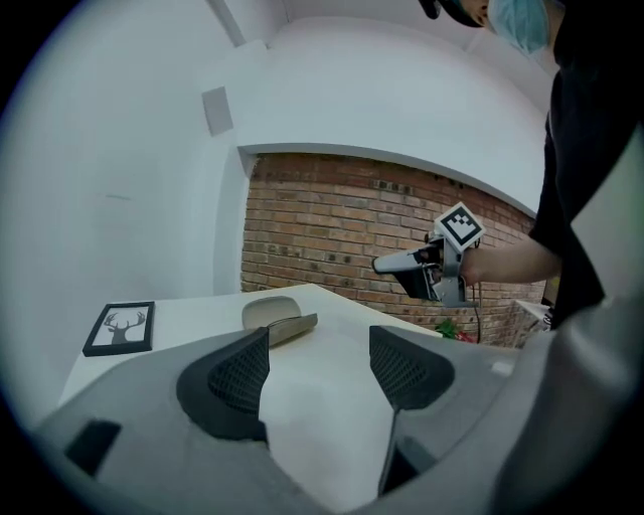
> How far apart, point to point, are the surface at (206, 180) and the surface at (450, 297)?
The actual distance between the surface at (206, 180) and the surface at (450, 297) is close to 94.0 cm.
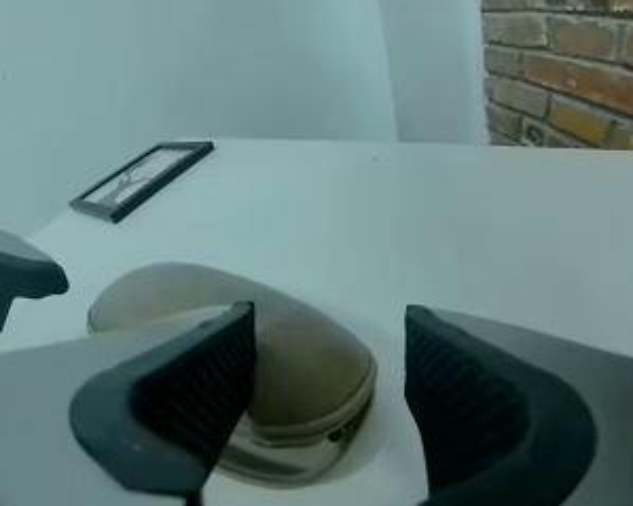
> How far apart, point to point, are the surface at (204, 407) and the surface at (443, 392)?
The actual distance between the surface at (204, 407) and the surface at (443, 392) is close to 7.1 cm.
